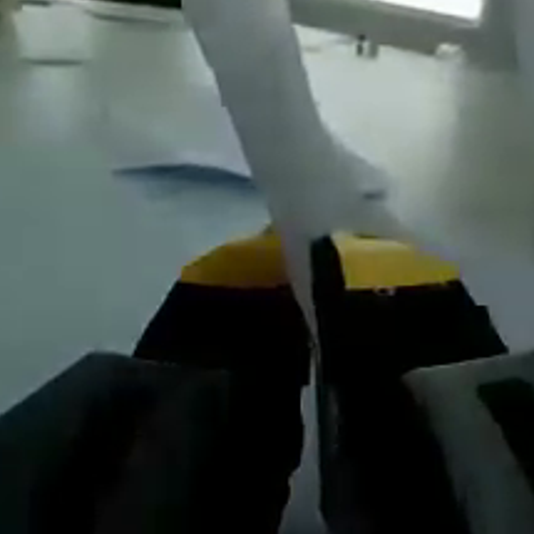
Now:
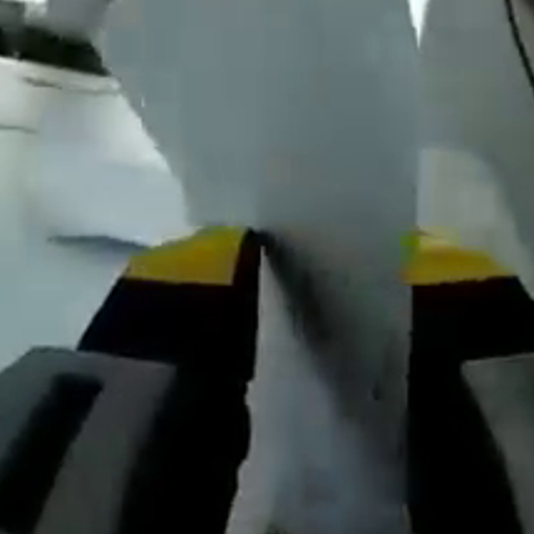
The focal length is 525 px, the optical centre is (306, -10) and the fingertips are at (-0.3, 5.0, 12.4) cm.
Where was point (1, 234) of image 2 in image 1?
[86, 173]
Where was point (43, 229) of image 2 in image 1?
[130, 166]
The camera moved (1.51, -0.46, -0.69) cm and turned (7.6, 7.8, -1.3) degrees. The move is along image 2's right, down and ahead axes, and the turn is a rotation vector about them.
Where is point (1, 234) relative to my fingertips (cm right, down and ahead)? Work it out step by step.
Match in image 1: (86, 173)
Lens distortion: too large to triangulate
Depth ≈ 25.3 cm
Right of the camera ≈ -18.5 cm
Down from the camera ≈ 14.8 cm
Offset = (right, down, depth) − fingertips = (-18.5, 14.8, 25.3) − (-0.3, 5.0, 12.4) = (-18.2, 9.8, 12.9) cm
If I closed now, would that point be between the fingertips? no
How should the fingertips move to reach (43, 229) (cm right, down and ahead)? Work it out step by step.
Match in image 1: (130, 166)
Lens distortion: too large to triangulate
Depth ≈ 28.6 cm
Right of the camera ≈ -17.3 cm
Down from the camera ≈ 15.7 cm
Offset = (right, down, depth) − fingertips = (-17.3, 15.7, 28.6) − (-0.3, 5.0, 12.4) = (-17.0, 10.7, 16.2) cm
If I closed now, would that point be between the fingertips? no
